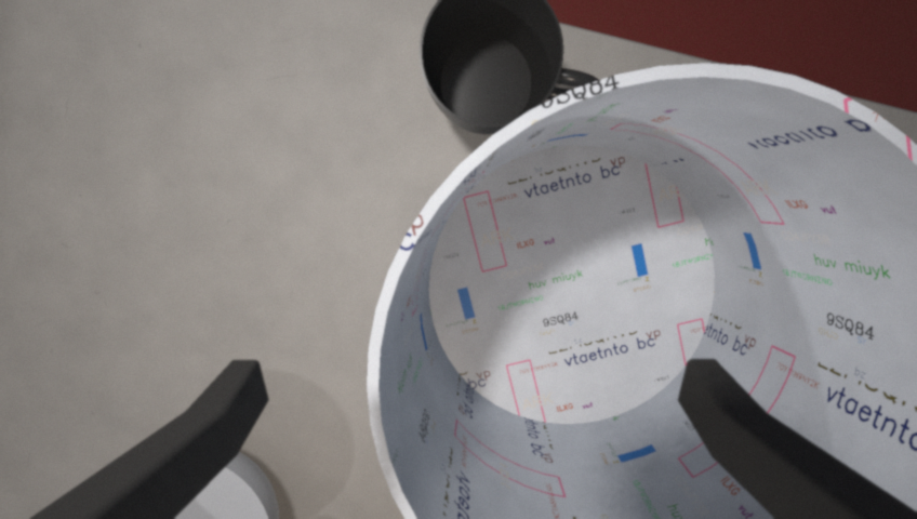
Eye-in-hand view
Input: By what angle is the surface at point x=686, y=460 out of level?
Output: 88°
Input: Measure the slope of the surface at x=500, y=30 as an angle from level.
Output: 78°
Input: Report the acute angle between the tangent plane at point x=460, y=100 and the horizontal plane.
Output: 0°
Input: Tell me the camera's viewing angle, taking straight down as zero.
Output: 8°
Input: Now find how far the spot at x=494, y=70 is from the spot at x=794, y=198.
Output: 0.221 m
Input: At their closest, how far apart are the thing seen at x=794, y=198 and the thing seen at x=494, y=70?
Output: 0.011 m
